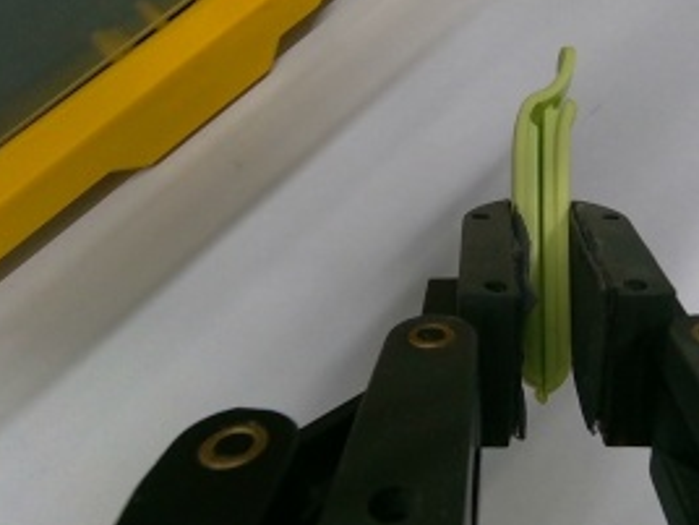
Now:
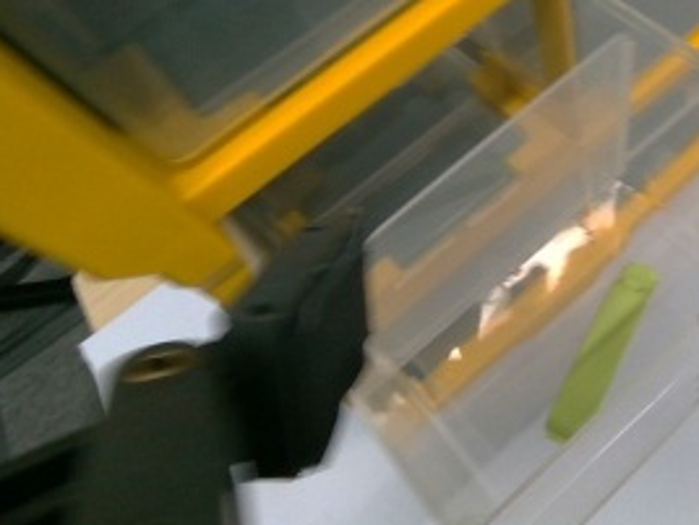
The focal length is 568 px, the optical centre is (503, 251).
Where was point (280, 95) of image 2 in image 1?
out of view
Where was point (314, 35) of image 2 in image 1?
out of view
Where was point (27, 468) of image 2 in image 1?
on the gripper
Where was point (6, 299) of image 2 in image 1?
out of view
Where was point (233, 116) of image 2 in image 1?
out of view
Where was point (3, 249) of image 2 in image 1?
out of view
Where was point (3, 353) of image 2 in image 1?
out of view
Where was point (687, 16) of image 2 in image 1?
out of view
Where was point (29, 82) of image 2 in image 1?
out of view
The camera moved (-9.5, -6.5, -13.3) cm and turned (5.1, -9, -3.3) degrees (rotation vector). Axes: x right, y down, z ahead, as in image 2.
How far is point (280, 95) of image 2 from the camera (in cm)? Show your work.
Same point in image 1: out of view, so can't triangulate
Depth by eye ≈ 13.4 cm
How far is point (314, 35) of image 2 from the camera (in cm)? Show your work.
Same point in image 1: out of view, so can't triangulate
Depth by eye ≈ 13.1 cm
